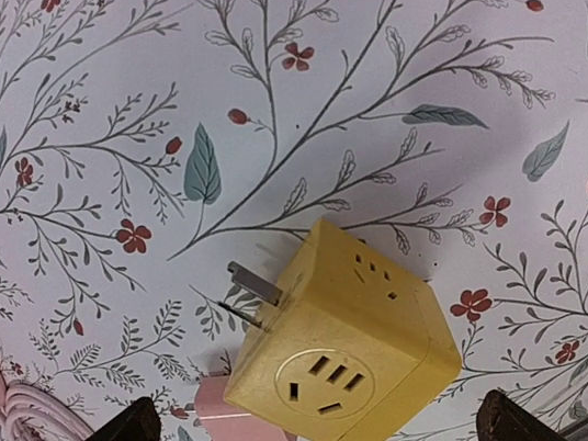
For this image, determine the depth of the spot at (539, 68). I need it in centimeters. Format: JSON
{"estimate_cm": 12.3}

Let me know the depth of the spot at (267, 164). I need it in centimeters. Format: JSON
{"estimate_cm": 14.9}

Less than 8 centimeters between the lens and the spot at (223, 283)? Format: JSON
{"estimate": false}

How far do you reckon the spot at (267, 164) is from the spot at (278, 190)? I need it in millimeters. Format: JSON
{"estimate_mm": 12}

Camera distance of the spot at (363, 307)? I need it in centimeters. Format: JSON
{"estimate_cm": 10.3}

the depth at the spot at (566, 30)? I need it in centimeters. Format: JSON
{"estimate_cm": 11.5}

